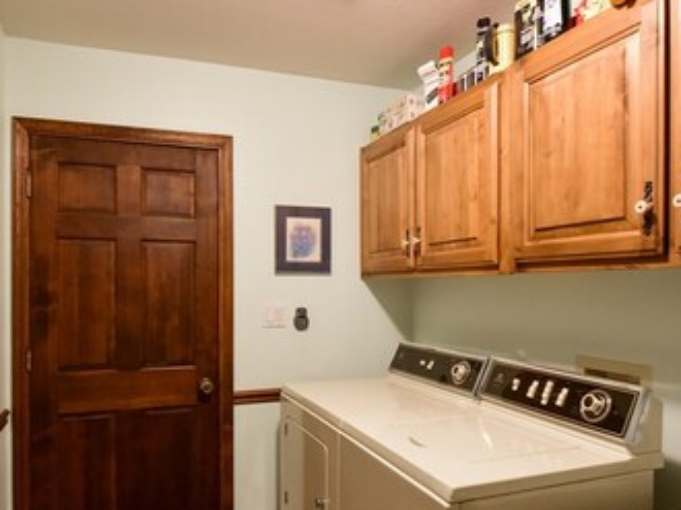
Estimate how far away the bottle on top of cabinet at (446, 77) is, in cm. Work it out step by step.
Endpoints: (446, 45), (445, 101)
Actual size ≈ 21.9 cm
Apparent size = √((446 - 445)² + (101 - 45)²) = 56 px
Focal length ≈ 530 px
Depth = focal length · actual size / apparent size = 530 · 21.9 / 56 = 207.3 cm
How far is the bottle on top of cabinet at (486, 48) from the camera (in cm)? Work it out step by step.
Endpoints: (485, 16), (482, 80)
Actual size ≈ 22.4 cm
Apparent size = √((485 - 482)² + (80 - 16)²) = 64 px
Depth = focal length · actual size / apparent size = 530 · 22.4 / 64 = 185.5 cm
